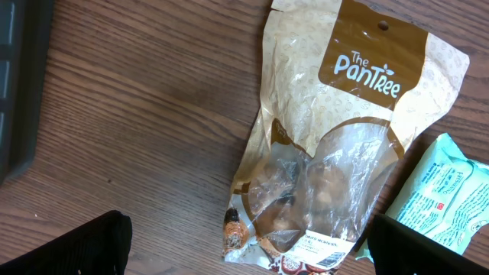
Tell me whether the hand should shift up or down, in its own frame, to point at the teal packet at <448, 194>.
down

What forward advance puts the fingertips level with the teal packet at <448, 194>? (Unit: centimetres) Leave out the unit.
8.0

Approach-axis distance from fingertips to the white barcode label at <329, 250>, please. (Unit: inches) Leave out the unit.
2.5

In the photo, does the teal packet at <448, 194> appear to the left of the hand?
no

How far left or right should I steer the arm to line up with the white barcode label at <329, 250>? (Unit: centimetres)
6.6 right

